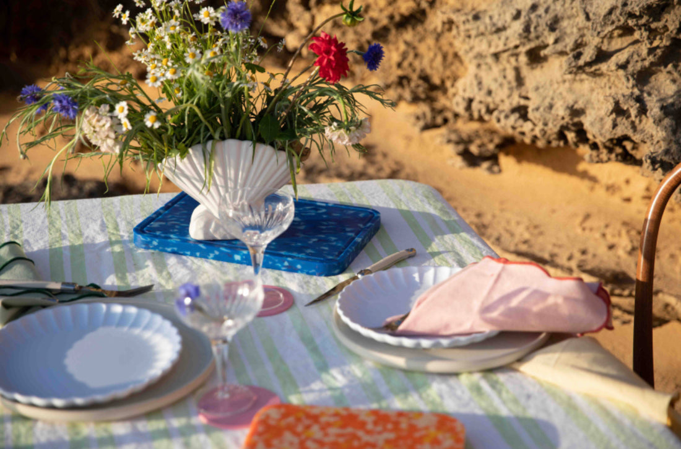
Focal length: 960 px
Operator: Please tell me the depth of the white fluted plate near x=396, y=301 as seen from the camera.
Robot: Roughly 50.9 in.
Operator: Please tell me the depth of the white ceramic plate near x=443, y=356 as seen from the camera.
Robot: Roughly 45.5 in.
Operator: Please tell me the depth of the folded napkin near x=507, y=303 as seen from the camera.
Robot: Roughly 45.4 in.
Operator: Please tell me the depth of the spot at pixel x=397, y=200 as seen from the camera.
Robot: Roughly 68.6 in.
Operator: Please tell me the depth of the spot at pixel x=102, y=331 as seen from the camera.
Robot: Roughly 47.1 in.
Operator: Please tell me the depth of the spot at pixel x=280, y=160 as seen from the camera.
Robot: Roughly 56.7 in.
